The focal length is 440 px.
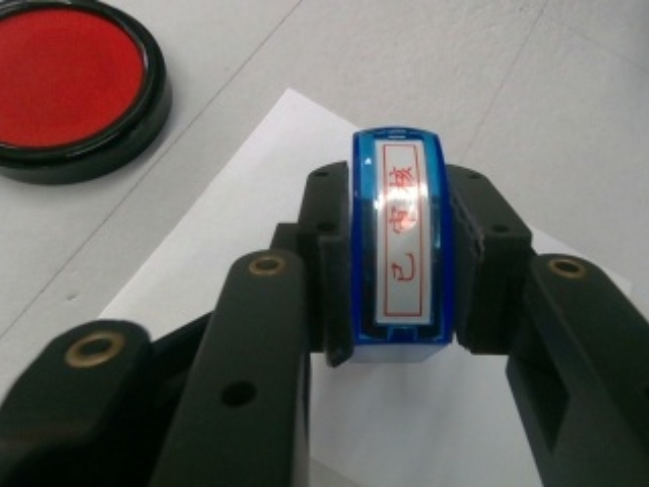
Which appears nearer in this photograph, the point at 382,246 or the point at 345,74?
the point at 382,246

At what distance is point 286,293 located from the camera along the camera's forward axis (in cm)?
7.2

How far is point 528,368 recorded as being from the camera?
78mm

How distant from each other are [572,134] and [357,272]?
0.442 ft

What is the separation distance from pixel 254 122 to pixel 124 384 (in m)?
0.124

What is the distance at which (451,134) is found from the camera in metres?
0.169

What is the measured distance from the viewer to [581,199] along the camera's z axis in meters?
0.164

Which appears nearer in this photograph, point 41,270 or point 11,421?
point 11,421

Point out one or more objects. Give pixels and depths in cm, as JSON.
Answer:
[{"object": "stamp", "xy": [402, 252], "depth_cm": 9.4}]

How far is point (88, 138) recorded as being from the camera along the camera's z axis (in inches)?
5.62

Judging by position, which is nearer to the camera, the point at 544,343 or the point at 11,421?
the point at 11,421

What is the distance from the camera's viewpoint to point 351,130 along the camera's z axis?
0.166 meters

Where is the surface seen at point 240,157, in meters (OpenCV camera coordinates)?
(-0.029, -0.030, 0.159)

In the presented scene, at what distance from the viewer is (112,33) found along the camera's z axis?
0.158 meters

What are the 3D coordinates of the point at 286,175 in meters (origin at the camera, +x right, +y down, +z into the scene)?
(-0.013, -0.024, 0.157)

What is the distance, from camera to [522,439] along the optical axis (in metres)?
0.131

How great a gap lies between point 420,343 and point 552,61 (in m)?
0.160

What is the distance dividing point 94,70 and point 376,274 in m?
0.123
